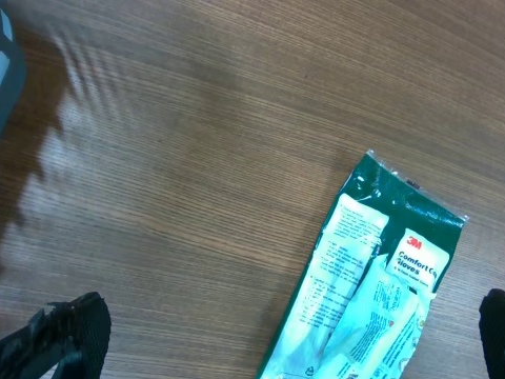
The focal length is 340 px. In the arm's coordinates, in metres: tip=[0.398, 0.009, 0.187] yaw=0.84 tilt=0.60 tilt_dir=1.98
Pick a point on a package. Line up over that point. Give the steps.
Package: at (389, 232)
Where the gripper would land: (235, 248)
Offset right in the picture ≈ 0.137 m
Offset up in the picture ≈ 0.014 m
Picture right, in the arm's axes = (cos(yaw), sin(yaw)) = (cos(0.84), sin(0.84)) = (0.667, 0.745)
Picture up, in the arm's axes = (-sin(yaw), cos(yaw)) = (-0.745, 0.667)
Move = offset right * picture right + offset up * picture up = 0.137 * (0.667, 0.745) + 0.014 * (-0.745, 0.667) = (0.081, 0.111) m
Target = tip + move = (0.398, 0.009) + (0.081, 0.111) = (0.479, 0.120) m
Length of the move = sqrt(0.081^2 + 0.111^2) = 0.137 m
Lined up before the move (within 0.02 m)? 0.137 >= 0.02, so no
